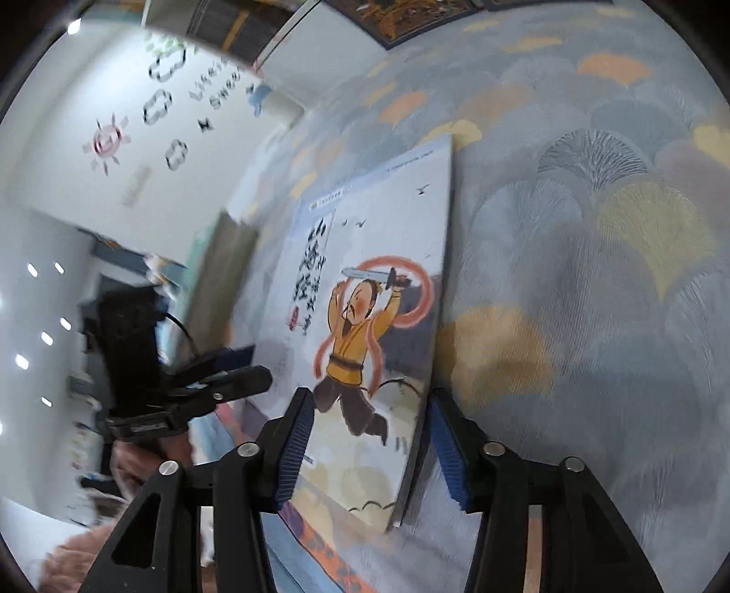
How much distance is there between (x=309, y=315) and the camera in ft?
0.631

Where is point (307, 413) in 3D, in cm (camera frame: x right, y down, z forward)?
(-2.5, 3.7, 10.8)

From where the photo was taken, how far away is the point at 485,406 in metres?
0.094

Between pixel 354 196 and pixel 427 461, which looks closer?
pixel 427 461

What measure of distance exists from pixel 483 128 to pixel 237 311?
0.313m

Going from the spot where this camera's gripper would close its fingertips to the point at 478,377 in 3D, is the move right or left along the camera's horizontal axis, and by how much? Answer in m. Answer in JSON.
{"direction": "right", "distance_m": 0.041}

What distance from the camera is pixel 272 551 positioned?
0.157 meters

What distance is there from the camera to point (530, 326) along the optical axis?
0.090 metres

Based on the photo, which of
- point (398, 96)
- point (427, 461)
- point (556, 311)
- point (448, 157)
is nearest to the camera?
point (556, 311)

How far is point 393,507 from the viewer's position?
0.107 metres

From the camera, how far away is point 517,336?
3.64 inches

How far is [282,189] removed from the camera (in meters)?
0.335

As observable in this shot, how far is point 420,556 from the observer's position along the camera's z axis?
8.9cm

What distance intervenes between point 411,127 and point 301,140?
28.4 centimetres

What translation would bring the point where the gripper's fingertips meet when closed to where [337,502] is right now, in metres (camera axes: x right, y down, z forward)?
(-0.018, 0.061, 0.000)

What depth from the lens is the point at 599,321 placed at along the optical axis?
0.071 meters

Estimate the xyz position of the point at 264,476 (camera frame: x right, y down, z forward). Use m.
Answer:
(-0.029, 0.044, 0.068)

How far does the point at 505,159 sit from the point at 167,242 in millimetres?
1742

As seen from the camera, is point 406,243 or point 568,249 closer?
point 568,249

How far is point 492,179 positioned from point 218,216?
0.334 m

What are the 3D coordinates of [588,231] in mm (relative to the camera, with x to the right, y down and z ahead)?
(84, -35, 78)

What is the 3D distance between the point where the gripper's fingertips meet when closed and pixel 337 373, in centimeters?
3.4

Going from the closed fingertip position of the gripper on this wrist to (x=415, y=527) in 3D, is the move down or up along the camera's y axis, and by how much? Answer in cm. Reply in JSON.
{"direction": "down", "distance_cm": 5.1}

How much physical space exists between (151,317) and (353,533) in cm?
25.1

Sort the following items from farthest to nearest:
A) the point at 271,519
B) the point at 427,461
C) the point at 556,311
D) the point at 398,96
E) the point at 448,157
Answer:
the point at 398,96, the point at 271,519, the point at 448,157, the point at 427,461, the point at 556,311

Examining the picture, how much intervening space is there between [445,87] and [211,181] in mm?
1660

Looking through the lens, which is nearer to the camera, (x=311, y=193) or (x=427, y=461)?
(x=427, y=461)
